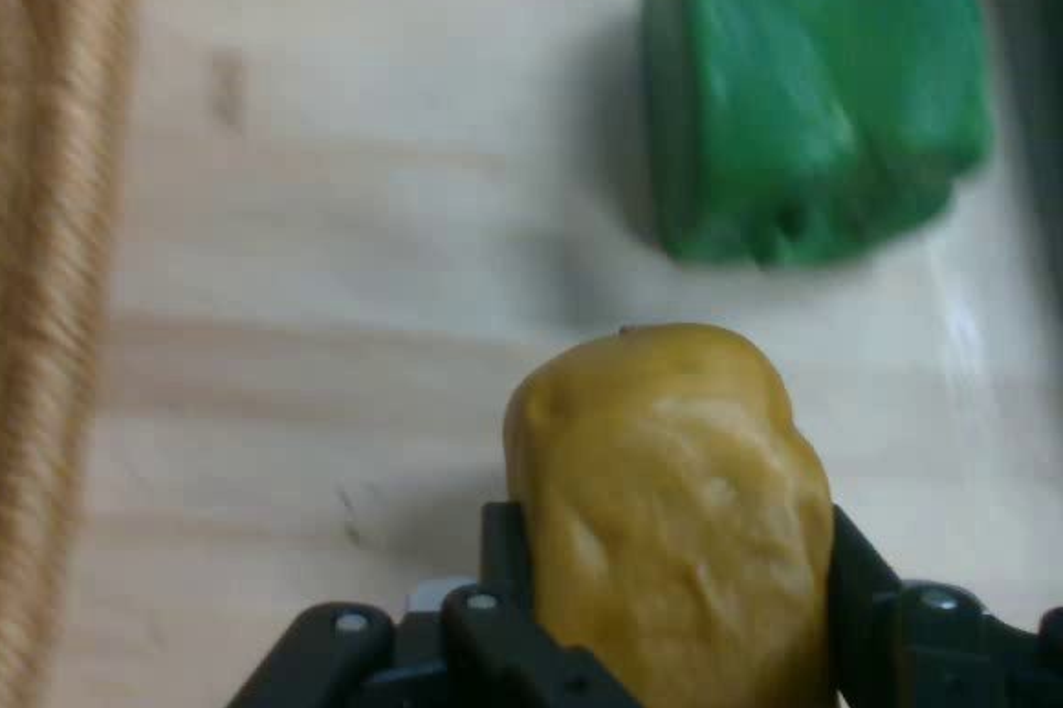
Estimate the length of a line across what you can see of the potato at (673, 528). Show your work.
True size ≈ 4.3 cm
Edge pixels: (528, 533), (832, 523)
Size in the image = √((832 - 528)² + (533 - 523)²) = 304 px
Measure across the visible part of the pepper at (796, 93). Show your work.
True size ≈ 7.4 cm
Edge pixels: (644, 93), (986, 93)
Size in the image = 986 - 644 = 342 px
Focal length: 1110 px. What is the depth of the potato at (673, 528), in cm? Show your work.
Depth = focal length · true size / size in the image = 1110 · 4.3 / 304 = 15.7 cm
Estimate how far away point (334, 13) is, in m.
0.283
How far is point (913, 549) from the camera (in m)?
0.258
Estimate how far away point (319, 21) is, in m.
0.282
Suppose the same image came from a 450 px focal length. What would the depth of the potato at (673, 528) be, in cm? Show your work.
Depth = focal length · true size / size in the image = 450 · 4.3 / 304 = 6.4 cm
